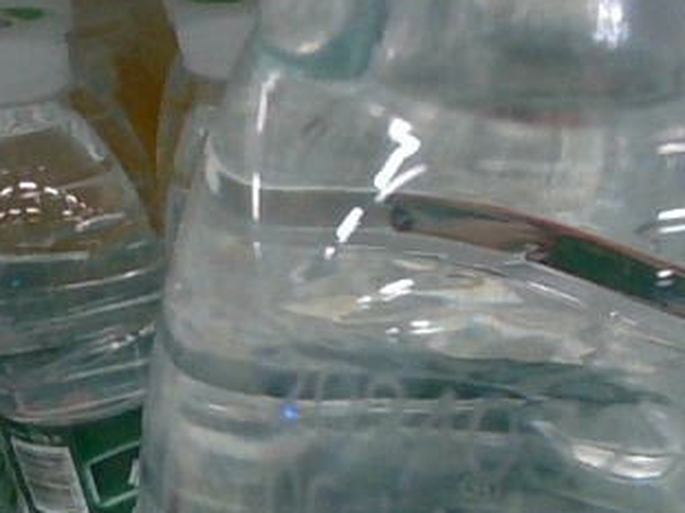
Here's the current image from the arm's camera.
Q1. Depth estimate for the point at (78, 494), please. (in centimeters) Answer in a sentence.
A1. The point at (78, 494) appears at a camera distance of 27.4 cm.

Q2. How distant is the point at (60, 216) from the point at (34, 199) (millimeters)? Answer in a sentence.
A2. The distance separating the point at (34, 199) and the point at (60, 216) is roughly 8 mm.

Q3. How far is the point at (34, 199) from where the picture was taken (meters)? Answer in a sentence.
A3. The point at (34, 199) appears at a camera distance of 0.245 m.

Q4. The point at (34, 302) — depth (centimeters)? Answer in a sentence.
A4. The point at (34, 302) is at a depth of 25.1 cm.

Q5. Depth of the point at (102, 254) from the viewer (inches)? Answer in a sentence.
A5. In camera coordinates, the point at (102, 254) has a depth of 9.9 in.

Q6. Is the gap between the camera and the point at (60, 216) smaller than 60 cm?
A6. yep

